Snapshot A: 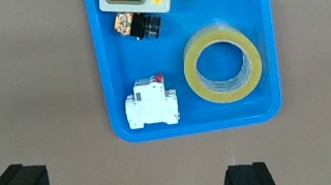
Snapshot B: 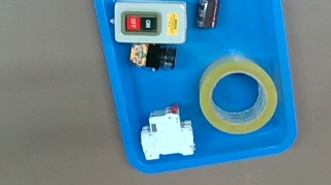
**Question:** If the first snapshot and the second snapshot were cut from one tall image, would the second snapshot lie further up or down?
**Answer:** up

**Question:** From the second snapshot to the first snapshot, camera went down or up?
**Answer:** down

